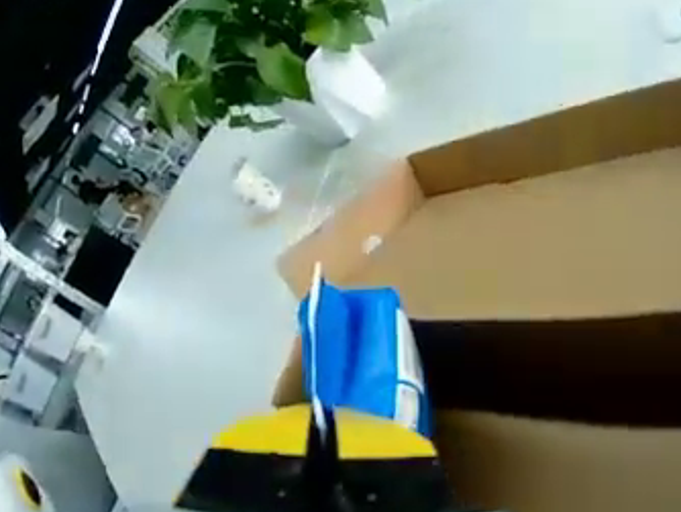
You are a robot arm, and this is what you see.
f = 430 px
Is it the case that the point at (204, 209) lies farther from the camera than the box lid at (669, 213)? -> yes
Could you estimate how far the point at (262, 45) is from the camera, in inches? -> The camera is 17.5 inches from the point at (262, 45).
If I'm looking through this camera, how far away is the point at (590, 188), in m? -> 0.218 metres.
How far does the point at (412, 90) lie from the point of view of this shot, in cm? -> Close to 53.4 centimetres.
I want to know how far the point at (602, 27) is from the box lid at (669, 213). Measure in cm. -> They're about 26.9 centimetres apart.
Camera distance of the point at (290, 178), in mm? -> The camera is 686 millimetres from the point at (290, 178).
